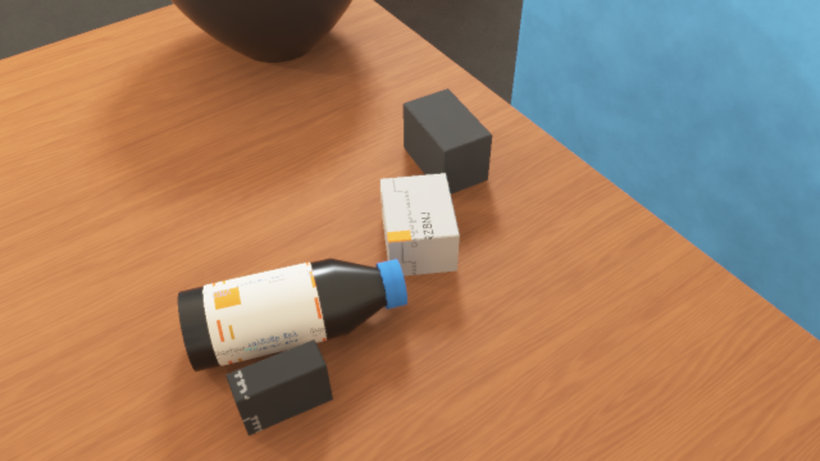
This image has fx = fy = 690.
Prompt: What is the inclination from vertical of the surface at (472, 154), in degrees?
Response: Approx. 0°

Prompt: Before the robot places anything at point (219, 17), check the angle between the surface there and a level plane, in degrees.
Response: Approx. 69°

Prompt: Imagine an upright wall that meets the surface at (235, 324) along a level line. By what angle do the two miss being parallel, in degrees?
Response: Approx. 47°

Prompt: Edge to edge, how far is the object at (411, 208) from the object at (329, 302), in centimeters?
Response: Approx. 1cm

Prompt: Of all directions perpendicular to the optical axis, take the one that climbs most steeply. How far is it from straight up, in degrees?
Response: Approx. 48°

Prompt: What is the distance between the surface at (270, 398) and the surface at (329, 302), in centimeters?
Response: Approx. 6cm

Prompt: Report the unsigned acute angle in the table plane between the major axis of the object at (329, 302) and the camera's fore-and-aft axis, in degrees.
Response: Approx. 75°

